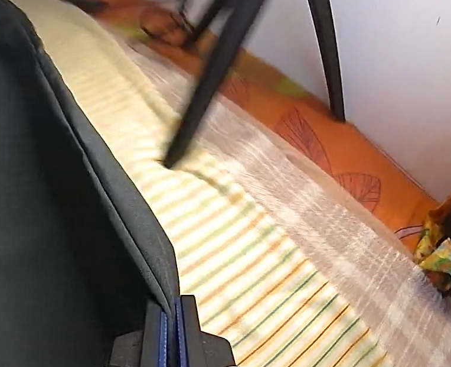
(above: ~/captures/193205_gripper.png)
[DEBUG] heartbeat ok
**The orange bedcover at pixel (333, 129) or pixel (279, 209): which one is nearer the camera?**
pixel (279, 209)

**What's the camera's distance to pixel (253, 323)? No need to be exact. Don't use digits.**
eighteen centimetres

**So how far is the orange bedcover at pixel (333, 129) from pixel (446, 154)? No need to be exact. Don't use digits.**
ten centimetres

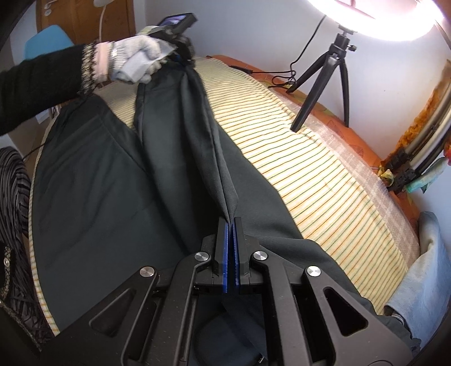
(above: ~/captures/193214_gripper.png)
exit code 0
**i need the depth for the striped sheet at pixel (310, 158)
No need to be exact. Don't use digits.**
twenty-four centimetres

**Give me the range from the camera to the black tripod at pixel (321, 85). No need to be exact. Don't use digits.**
twenty-three centimetres

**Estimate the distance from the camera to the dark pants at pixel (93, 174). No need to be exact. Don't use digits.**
twenty centimetres

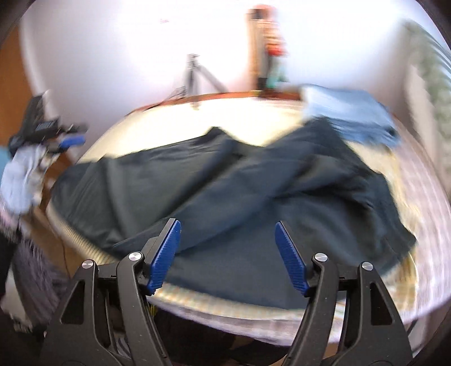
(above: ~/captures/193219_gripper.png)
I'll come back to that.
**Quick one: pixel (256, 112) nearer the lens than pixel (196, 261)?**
no

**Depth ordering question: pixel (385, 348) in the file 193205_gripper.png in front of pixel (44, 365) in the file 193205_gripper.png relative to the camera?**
no

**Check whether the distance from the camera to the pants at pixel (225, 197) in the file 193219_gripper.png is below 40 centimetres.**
yes

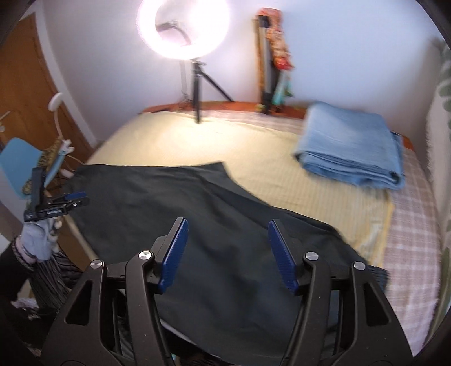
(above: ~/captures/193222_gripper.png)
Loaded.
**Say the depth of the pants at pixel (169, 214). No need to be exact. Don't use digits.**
thirty-one centimetres

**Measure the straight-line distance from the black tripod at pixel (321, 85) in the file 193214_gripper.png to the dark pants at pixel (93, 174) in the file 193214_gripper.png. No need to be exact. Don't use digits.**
thirty-nine centimetres

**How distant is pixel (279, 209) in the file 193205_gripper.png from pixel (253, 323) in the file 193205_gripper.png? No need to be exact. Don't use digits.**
eight centimetres

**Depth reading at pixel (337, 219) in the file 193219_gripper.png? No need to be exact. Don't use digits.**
twenty centimetres

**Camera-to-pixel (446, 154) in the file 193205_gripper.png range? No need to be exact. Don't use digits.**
twenty-six centimetres

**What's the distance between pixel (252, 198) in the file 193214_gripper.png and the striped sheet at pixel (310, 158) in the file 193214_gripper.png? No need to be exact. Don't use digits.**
twelve centimetres

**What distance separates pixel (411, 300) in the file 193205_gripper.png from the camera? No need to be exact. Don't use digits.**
twenty-one centimetres

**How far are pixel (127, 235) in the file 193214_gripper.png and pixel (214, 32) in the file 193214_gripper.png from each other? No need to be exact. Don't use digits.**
seventy centimetres

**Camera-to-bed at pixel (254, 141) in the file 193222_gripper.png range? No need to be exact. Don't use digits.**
forty-two centimetres

